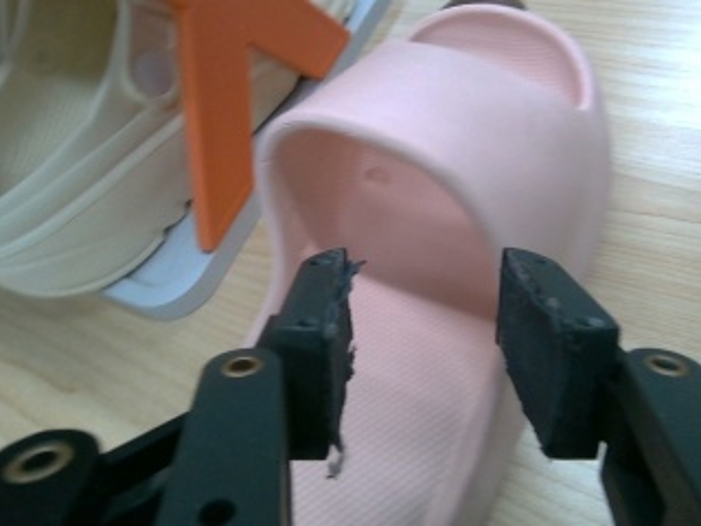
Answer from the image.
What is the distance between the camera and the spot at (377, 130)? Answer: Approximately 11.9 cm
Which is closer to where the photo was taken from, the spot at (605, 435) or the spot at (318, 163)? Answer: The spot at (605, 435)
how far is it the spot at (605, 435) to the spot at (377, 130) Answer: Approximately 8.4 cm
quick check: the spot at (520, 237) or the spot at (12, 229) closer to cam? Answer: The spot at (520, 237)
